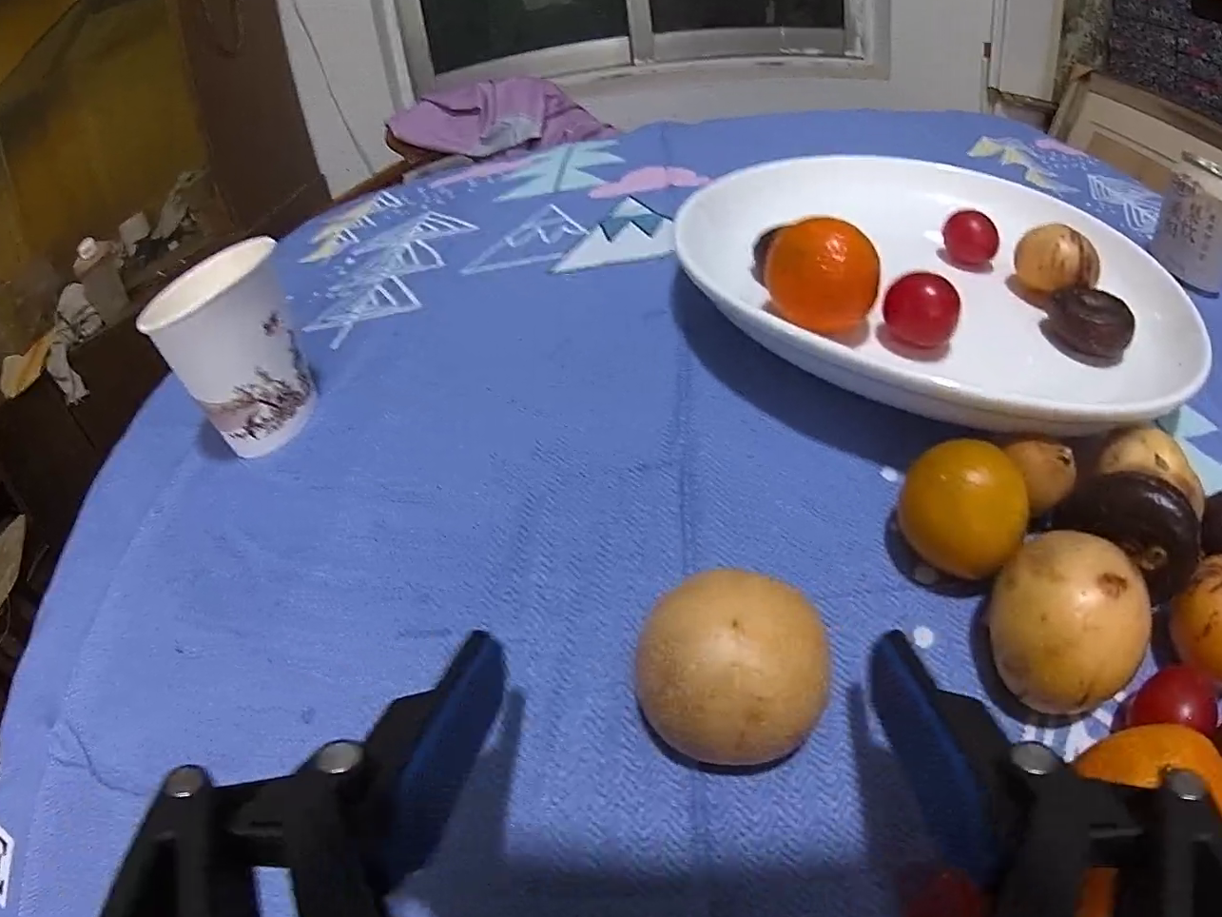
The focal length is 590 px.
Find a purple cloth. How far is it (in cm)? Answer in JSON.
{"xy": [494, 112], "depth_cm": 86.0}
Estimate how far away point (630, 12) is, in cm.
103.1
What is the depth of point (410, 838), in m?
0.07
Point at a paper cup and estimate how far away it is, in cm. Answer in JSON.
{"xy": [231, 348], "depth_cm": 18.1}
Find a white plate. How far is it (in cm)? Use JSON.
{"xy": [971, 395], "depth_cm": 14.9}
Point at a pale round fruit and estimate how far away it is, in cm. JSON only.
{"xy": [735, 664], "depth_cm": 10.7}
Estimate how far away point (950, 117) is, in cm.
51.5
